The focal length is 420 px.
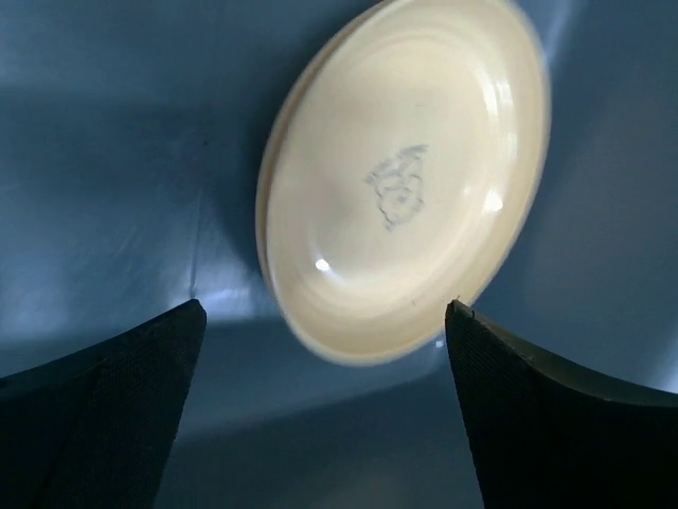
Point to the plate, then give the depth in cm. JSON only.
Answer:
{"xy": [408, 180], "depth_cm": 23.8}

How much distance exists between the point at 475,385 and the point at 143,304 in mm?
151

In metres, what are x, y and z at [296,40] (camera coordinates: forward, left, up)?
(0.179, 0.019, 0.094)

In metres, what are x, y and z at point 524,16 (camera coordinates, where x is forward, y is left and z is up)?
(0.247, -0.111, 0.145)

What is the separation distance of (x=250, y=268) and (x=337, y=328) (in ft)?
0.212

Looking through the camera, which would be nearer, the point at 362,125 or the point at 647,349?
the point at 362,125

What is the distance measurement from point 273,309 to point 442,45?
0.162m

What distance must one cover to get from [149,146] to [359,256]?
124 mm

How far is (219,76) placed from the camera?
6.63 inches

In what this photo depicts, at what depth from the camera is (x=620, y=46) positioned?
0.821 ft

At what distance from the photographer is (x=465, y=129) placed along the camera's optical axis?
0.792ft

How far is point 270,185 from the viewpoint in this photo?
172mm

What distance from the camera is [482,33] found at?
202 mm

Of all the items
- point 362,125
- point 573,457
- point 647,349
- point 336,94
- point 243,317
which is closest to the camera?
point 573,457

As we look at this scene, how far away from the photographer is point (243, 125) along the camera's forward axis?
18.3 centimetres

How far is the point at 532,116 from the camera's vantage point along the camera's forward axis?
247 millimetres

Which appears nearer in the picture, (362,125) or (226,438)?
(362,125)

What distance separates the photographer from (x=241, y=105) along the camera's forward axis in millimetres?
178
